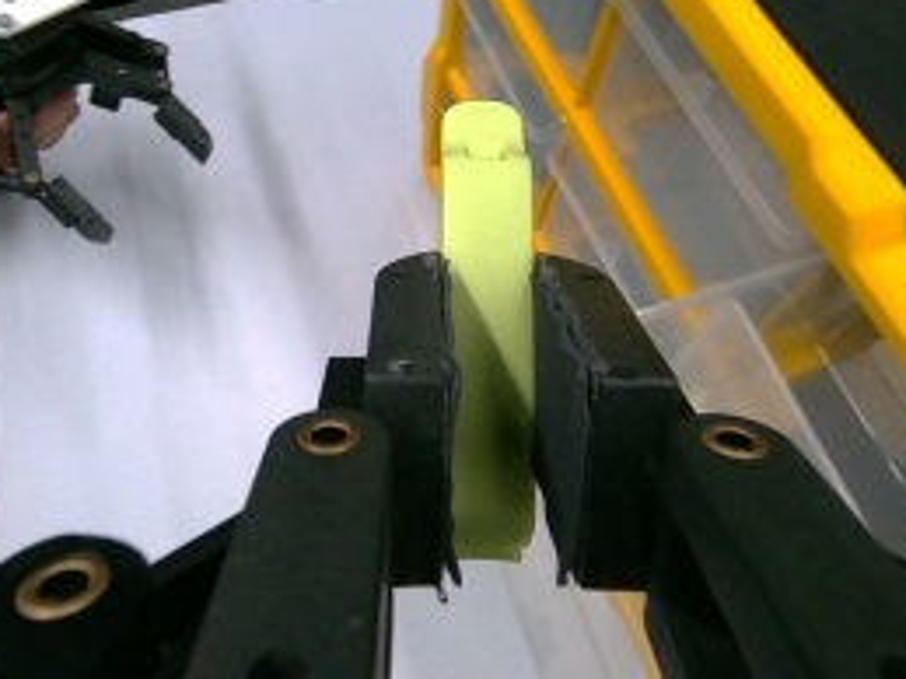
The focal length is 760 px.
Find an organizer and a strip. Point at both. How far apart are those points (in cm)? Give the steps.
Organizer: pixel (865, 173), depth ~ 18.4 cm
Strip: pixel (484, 313), depth ~ 8.8 cm
Difference in the image plane ~ 10.6 cm
Depth difference = 18.4 - 8.8 = 9.6 cm
Total distance = sqrt(difference in the image plane**2 + depth difference**2) = sqrt(10.6**2 + 9.6**2) = 14.3 cm
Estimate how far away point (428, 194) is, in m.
0.560
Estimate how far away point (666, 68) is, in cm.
23.7
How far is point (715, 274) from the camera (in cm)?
26.2
